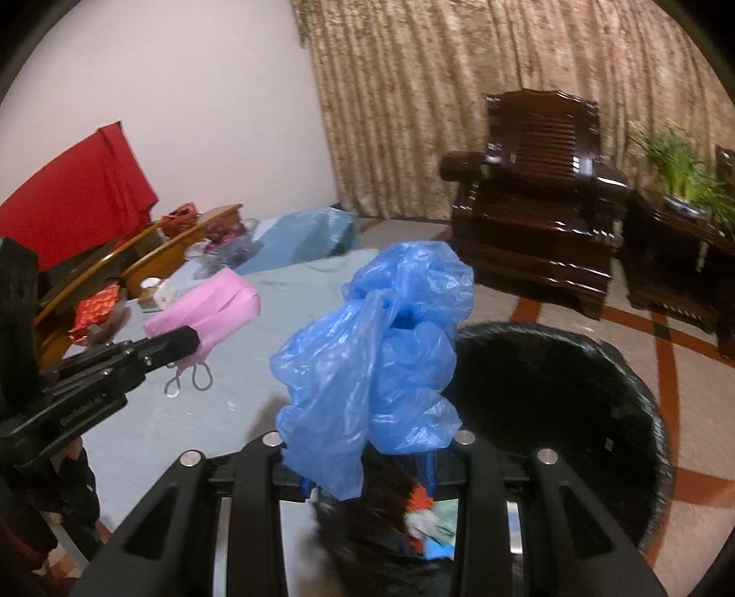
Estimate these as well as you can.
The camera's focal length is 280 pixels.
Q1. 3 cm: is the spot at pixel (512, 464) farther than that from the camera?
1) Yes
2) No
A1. 1

